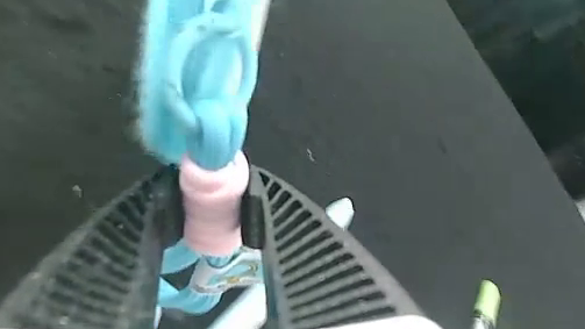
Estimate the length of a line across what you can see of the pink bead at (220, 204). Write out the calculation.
Physical size ≈ 1.3 cm
Endpoints: (184, 207), (240, 203)
Size in pixels = √((240 − 184)² + (207 − 203)²) = 56 px
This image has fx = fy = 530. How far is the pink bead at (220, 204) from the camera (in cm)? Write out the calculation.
Depth = focal length × physical size ÷ size in pixels = 530 × 1.3 ÷ 56 = 12.3 cm
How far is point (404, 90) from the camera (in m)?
0.400
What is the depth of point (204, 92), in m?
0.117
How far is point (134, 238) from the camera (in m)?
0.101
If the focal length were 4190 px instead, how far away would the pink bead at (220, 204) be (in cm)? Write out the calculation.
Depth = focal length × physical size ÷ size in pixels = 4190 × 1.3 ÷ 56 = 97.3 cm
